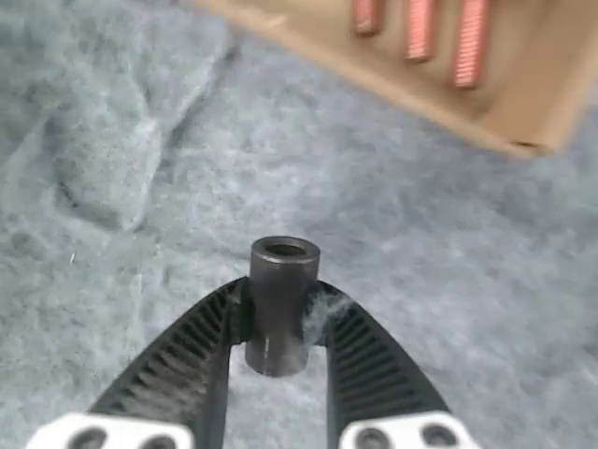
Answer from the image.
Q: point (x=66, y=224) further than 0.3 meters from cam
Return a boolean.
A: False
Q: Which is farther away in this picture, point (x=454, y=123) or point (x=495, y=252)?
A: point (x=495, y=252)
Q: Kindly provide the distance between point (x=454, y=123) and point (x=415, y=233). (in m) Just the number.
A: 0.046
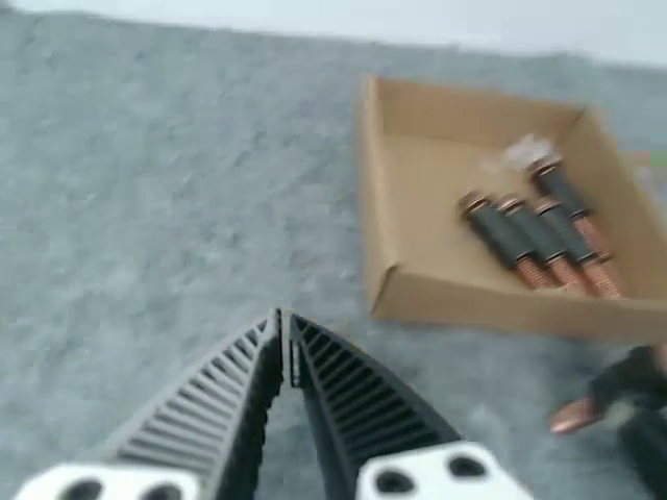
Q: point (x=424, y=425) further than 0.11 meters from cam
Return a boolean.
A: False
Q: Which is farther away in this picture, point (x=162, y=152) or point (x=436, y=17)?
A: point (x=436, y=17)
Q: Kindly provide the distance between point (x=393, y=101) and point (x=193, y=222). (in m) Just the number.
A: 0.141
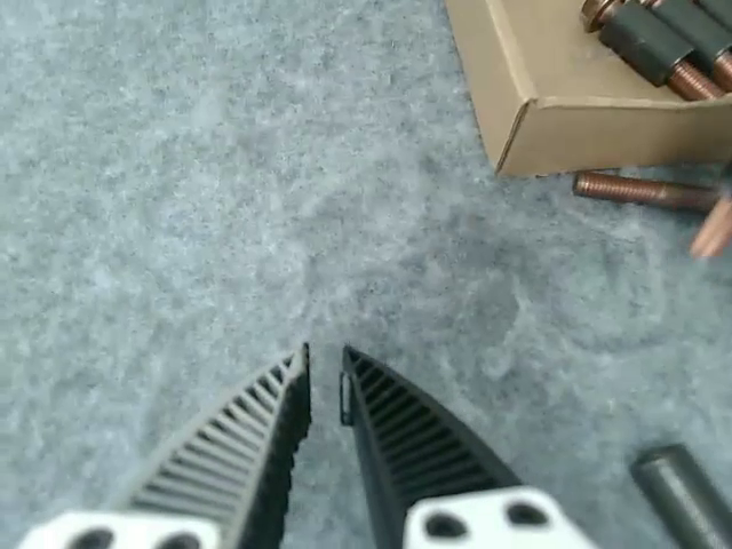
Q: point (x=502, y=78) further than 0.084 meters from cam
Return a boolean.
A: True
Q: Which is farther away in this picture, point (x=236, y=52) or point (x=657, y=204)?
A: point (x=236, y=52)
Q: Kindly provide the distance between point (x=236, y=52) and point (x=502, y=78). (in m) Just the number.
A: 0.110
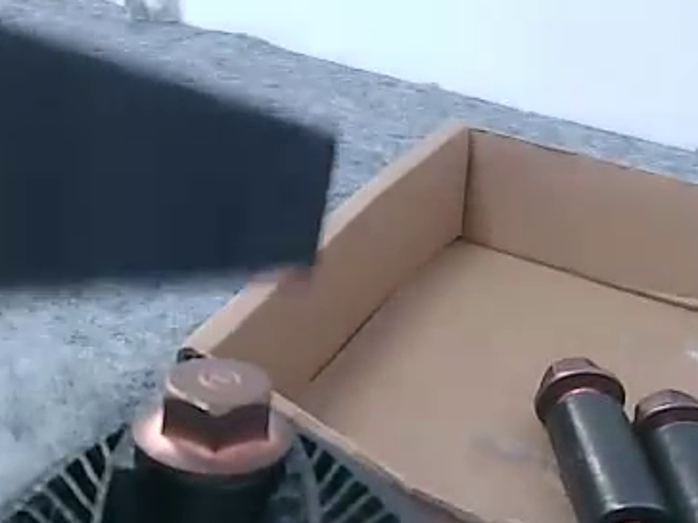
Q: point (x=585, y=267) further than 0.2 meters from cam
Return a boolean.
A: True
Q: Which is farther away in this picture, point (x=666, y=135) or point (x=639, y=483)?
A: point (x=666, y=135)
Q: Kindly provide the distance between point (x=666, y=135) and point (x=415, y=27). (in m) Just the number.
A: 0.118
